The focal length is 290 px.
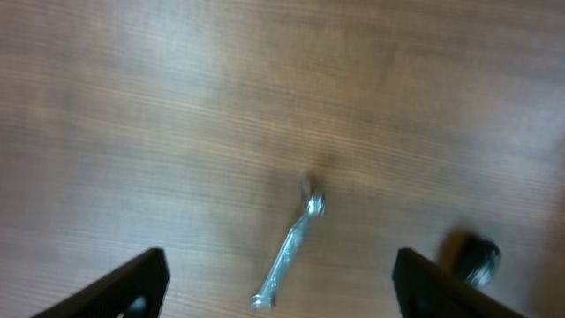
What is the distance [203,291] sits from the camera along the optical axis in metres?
0.234

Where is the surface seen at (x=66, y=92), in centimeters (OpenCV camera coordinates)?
(-14.2, -4.5, 18.7)

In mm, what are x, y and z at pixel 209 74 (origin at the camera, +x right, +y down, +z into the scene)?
(-47, -55, 186)

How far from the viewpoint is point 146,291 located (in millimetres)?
82

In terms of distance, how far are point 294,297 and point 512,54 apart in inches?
9.32

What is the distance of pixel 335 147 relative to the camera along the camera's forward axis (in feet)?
0.660

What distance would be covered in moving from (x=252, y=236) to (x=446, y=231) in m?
0.151

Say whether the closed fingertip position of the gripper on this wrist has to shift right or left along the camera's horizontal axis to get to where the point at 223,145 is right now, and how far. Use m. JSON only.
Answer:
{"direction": "left", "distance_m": 0.040}

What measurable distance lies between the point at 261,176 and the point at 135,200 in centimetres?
9.5

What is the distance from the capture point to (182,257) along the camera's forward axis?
0.224 metres

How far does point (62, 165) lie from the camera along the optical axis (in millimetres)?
201

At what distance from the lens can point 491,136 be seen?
7.91 inches

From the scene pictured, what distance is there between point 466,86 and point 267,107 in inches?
5.31

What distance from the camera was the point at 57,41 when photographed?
0.584 feet

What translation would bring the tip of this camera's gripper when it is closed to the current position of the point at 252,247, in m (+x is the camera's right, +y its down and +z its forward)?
(-0.023, 0.034, 0.127)

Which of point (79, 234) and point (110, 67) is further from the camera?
point (79, 234)

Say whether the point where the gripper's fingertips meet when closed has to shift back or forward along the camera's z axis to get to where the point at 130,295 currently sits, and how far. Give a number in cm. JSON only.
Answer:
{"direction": "back", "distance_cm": 2.2}

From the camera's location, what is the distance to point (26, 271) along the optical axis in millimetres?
225

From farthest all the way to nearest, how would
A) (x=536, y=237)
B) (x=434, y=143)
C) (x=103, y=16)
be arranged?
(x=536, y=237), (x=434, y=143), (x=103, y=16)

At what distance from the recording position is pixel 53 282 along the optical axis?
0.750 ft

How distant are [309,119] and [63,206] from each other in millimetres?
191

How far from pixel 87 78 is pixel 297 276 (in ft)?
0.679

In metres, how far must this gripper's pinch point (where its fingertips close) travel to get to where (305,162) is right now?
0.114

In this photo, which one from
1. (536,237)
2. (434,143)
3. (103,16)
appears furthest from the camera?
(536,237)

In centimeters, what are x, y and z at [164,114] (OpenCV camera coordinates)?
(-7.9, -3.1, 19.2)

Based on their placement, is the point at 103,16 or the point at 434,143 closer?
the point at 103,16

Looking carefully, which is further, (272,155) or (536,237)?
(536,237)
